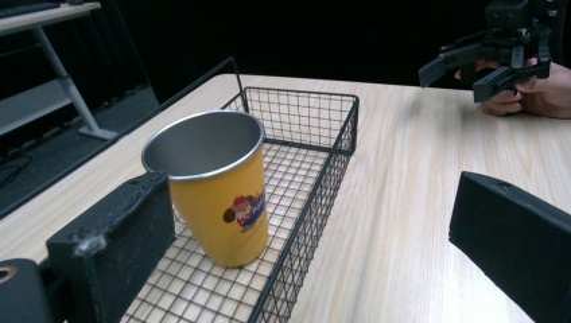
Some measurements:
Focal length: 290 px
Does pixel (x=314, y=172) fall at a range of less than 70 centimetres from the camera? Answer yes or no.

yes

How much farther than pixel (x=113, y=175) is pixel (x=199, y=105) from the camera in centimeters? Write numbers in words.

fourteen centimetres

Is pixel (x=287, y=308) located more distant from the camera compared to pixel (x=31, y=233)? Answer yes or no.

no

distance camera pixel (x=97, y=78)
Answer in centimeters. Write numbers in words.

two hundred twenty-seven centimetres

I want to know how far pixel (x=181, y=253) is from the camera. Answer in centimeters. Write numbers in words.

twenty-seven centimetres

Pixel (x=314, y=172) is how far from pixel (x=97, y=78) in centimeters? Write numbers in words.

two hundred fifty-four centimetres

